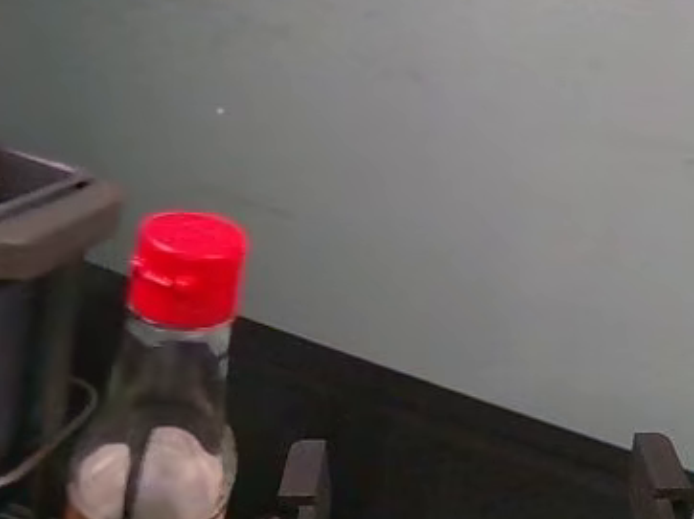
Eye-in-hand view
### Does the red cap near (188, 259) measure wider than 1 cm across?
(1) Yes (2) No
1

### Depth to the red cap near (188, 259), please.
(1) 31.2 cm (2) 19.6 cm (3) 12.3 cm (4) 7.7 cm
2

